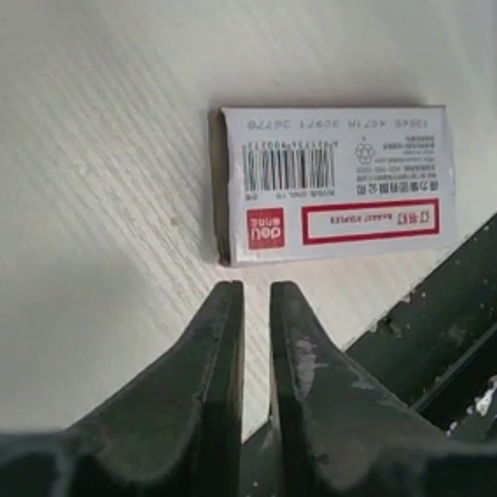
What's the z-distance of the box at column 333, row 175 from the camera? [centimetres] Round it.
The box at column 333, row 175 has a depth from the camera of 20 centimetres.

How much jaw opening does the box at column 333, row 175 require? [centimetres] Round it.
The box at column 333, row 175 measures 4 centimetres across.

